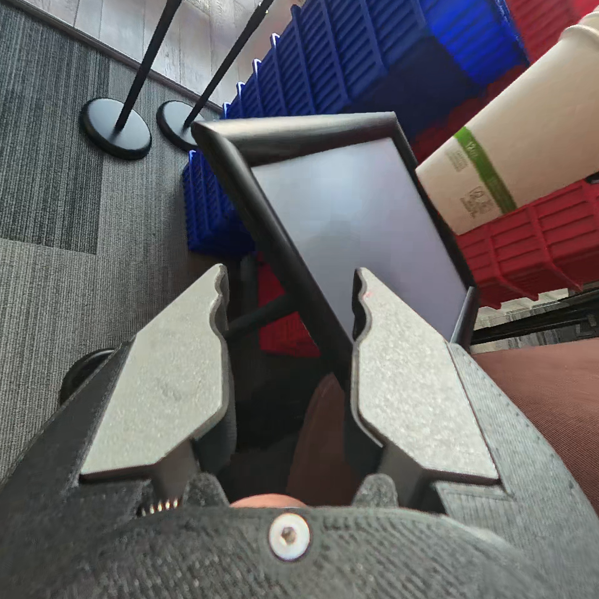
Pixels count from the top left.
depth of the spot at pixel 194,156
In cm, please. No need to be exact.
about 133 centimetres
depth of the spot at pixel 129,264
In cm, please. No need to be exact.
about 115 centimetres
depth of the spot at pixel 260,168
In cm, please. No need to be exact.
about 20 centimetres
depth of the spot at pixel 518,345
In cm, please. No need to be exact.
about 312 centimetres
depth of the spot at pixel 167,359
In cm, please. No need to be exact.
about 9 centimetres
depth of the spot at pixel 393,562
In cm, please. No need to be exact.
about 5 centimetres
